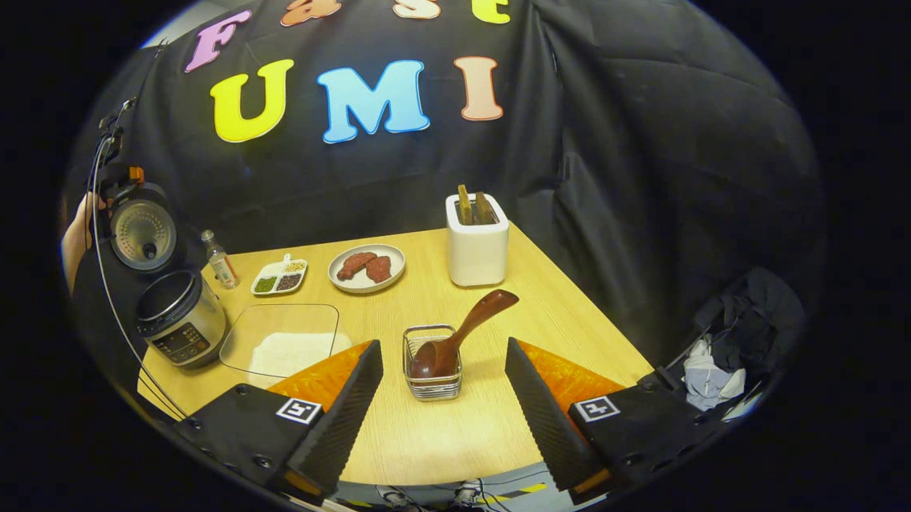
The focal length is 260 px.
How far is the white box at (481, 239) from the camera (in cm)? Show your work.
True span ≈ 12.2 cm
Edge pixels: (448, 241), (507, 238)
Apparent span = sqrt((507 - 448)^2 + (241 - 238)^2) = 59 px
Depth = focal length * true span / apparent span = 260 * 12.2 / 59 = 53.8 cm
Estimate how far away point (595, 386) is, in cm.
7.8
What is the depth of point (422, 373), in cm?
29.9
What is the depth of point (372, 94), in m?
0.720
